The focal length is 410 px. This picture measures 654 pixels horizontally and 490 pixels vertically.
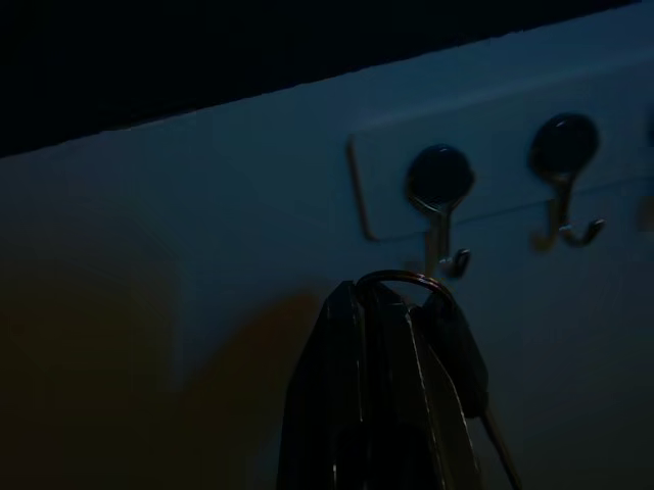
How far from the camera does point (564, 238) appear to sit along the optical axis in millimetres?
149

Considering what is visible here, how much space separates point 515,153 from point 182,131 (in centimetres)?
10.9

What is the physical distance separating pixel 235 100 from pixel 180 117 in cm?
1.8

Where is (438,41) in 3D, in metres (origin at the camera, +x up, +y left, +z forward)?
(0.066, -0.036, 0.131)

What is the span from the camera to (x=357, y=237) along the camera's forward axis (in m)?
0.141

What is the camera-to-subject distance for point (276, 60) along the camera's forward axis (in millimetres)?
128

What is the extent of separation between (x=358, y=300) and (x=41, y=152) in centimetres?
10.7

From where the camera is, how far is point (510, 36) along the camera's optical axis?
0.428 ft

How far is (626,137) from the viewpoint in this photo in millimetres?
139

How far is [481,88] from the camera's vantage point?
132 mm

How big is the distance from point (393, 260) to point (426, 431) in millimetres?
84

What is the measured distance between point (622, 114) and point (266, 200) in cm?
12.3

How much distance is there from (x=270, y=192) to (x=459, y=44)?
77 mm

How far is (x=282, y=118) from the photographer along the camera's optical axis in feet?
0.423

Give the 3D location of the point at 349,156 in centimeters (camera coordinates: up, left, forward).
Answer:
(2.9, -0.7, 13.3)

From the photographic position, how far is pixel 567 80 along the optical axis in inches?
5.22

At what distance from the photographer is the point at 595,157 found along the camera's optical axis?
14.0cm

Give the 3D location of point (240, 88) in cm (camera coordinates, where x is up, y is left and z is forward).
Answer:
(5.0, 2.7, 12.8)
